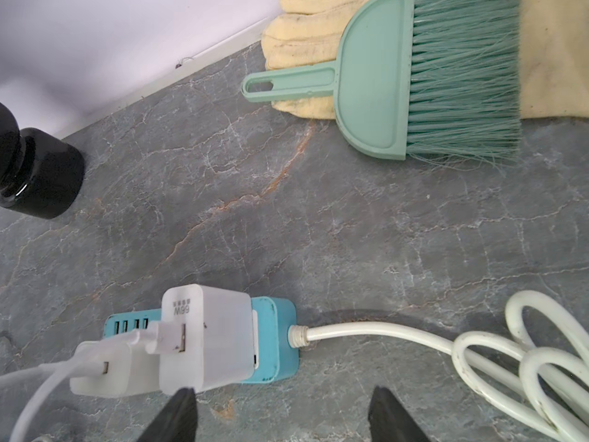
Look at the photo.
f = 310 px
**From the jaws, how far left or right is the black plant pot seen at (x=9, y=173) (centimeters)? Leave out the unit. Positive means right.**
-27.9

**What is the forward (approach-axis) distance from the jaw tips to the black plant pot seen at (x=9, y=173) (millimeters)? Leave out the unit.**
248

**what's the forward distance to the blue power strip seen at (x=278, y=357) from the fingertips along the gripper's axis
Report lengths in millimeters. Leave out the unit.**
76

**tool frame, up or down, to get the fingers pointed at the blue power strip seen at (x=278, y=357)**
down

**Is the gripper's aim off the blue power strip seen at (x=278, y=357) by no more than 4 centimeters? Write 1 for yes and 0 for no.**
0

